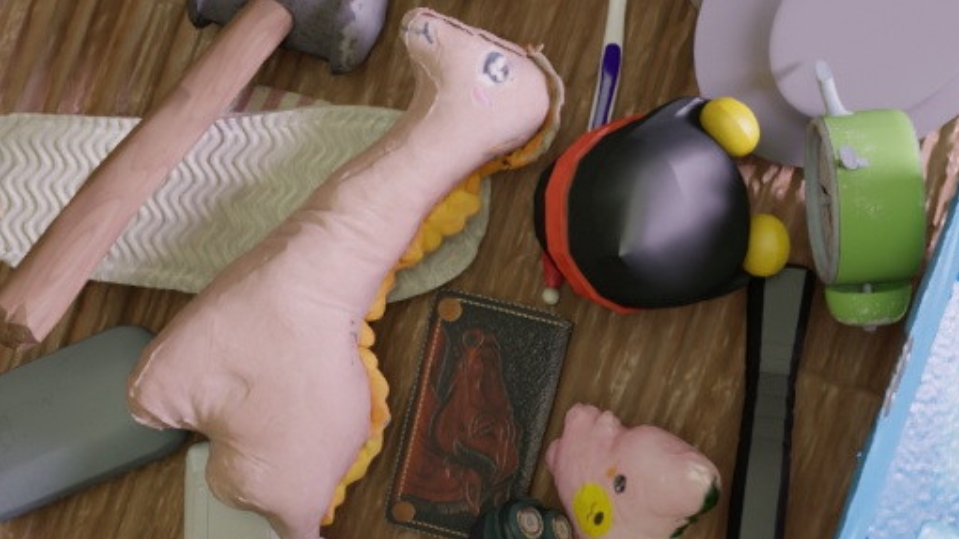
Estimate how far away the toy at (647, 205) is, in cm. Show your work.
Endpoints: (534, 229), (787, 229)
Physical size ≈ 12.2 cm
Size in the image = 787 - 534 = 253 px
Focal length ≈ 1730 px
Distance = focal length · physical size / size in the image = 1730 · 12.2 / 253 = 83.4 cm
